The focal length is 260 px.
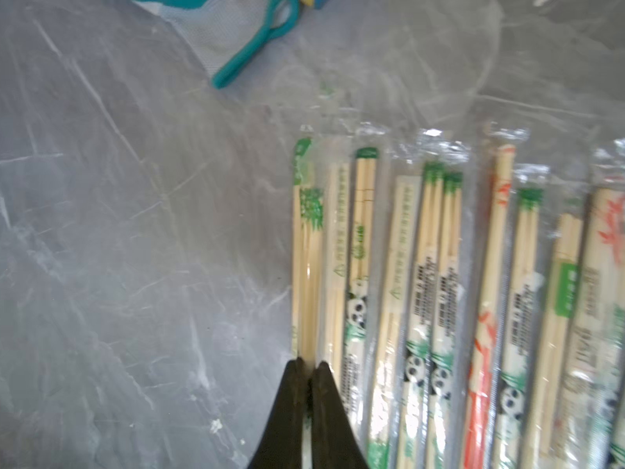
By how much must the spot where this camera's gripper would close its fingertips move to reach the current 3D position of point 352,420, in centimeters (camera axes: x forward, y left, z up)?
(6.0, -2.7, -5.3)

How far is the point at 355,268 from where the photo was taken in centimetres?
15.5

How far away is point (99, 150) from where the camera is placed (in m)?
0.166

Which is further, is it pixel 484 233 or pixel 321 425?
pixel 484 233

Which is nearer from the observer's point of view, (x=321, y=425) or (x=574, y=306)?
(x=321, y=425)

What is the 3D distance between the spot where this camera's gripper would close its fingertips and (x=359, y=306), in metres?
0.066

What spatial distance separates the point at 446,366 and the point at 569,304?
0.235 ft

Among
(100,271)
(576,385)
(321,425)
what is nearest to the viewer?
(321,425)

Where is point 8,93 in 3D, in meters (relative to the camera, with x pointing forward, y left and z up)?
(0.170, 0.210, 0.091)

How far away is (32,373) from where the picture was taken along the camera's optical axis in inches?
6.88

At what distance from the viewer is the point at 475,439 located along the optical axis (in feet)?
0.494

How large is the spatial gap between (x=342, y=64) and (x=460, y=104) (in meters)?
0.072

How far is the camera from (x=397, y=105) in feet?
0.507

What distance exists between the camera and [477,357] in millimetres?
150

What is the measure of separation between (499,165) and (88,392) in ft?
0.955

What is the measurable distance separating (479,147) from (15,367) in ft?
1.087

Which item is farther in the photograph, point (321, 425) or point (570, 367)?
point (570, 367)

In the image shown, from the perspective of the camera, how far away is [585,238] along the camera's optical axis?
149 millimetres

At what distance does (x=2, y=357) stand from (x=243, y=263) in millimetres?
187

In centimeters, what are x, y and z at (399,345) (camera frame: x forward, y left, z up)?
(15.3, -4.9, -5.9)

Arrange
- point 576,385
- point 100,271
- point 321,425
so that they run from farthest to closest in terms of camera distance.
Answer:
point 100,271 → point 576,385 → point 321,425

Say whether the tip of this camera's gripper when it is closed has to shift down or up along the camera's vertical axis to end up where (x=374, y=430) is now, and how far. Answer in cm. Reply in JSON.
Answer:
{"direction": "down", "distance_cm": 5.7}

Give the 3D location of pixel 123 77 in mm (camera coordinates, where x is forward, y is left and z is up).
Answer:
(164, 124, 96)

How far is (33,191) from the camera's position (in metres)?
0.171

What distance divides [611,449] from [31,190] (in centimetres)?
37.9

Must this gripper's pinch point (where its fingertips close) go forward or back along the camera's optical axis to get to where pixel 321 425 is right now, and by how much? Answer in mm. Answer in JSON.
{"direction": "back", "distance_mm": 30}

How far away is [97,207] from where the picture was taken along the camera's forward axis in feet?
0.552
